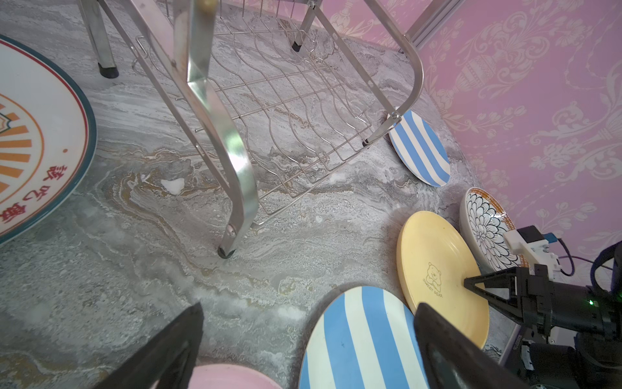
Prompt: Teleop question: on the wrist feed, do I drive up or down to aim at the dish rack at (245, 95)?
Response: up

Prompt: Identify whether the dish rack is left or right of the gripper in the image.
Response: left

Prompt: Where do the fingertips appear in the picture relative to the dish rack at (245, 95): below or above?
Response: below

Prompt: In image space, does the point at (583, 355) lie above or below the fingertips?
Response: below

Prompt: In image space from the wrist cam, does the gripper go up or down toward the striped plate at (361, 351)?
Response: down

